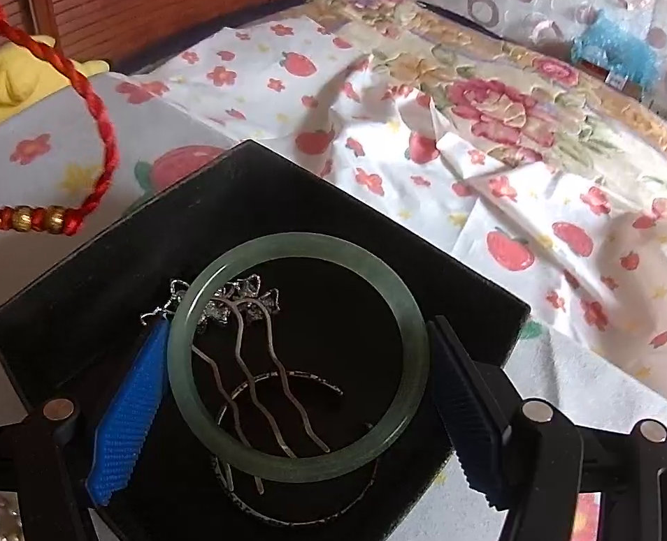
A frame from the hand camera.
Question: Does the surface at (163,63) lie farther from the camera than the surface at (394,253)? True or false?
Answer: True

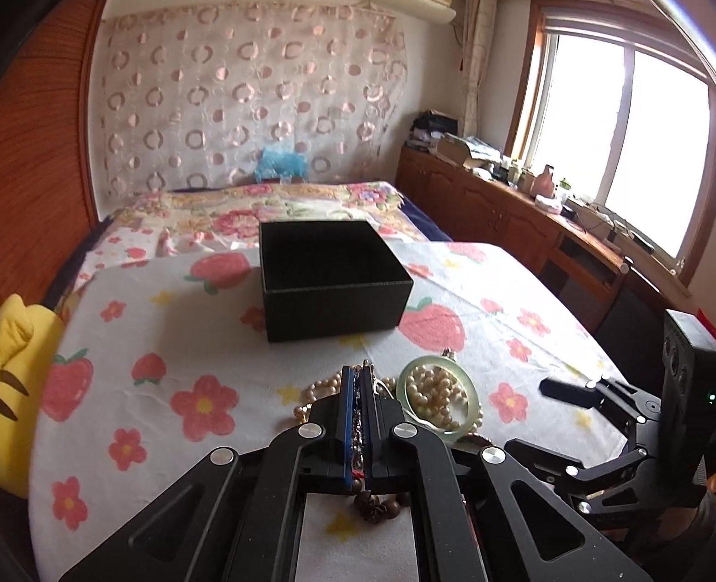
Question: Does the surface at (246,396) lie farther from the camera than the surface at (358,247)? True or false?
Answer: False

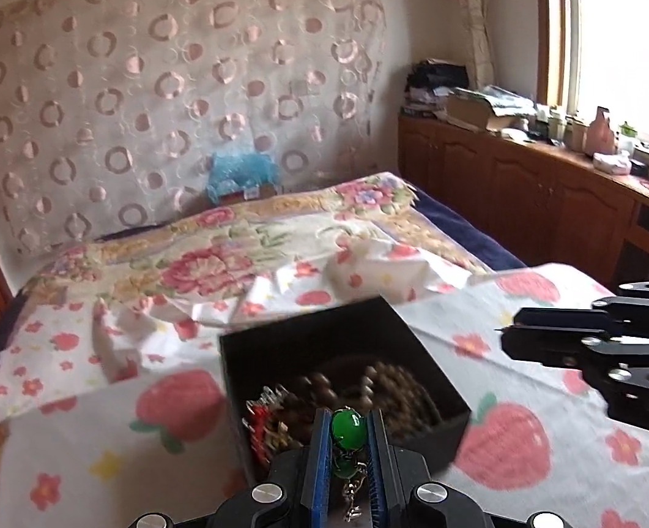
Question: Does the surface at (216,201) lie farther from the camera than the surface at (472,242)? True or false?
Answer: True

